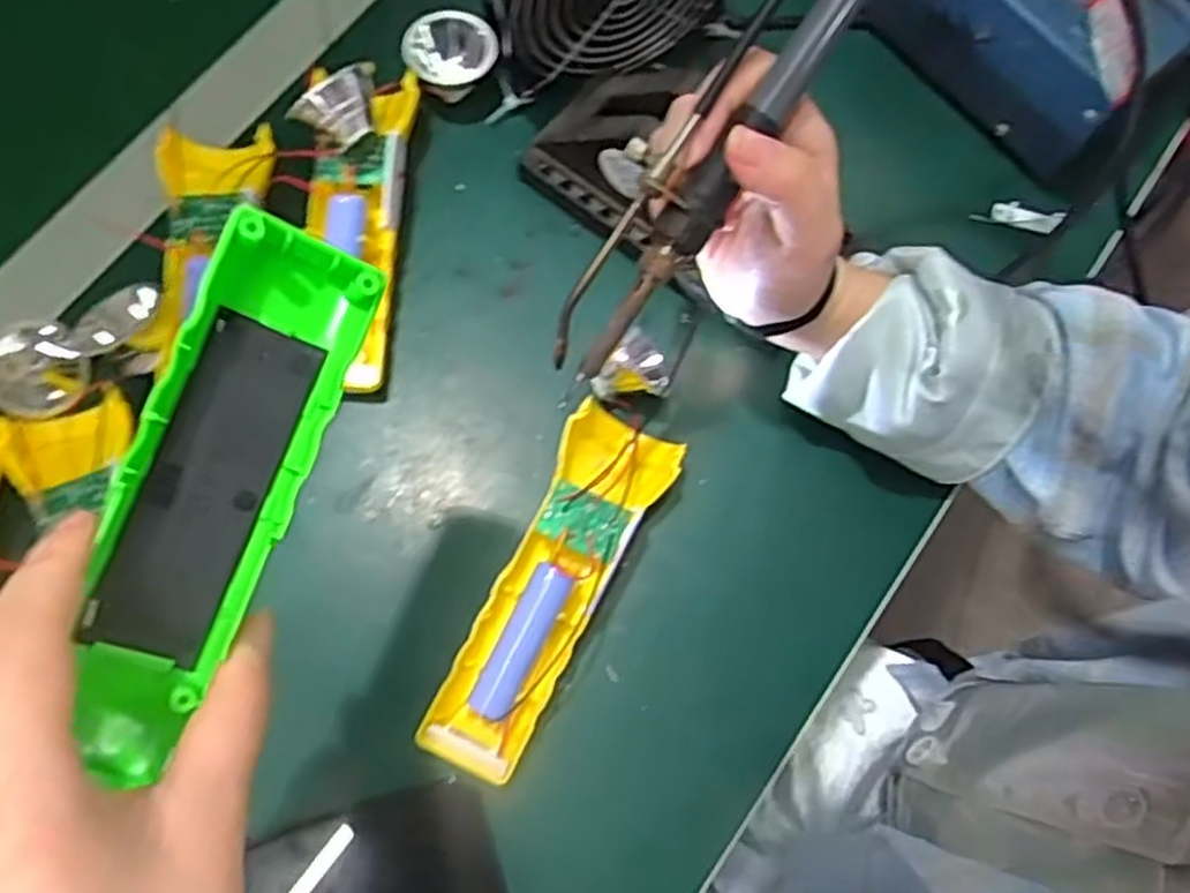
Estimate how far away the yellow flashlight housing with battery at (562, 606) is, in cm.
37.5
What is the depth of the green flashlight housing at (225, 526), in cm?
22.4
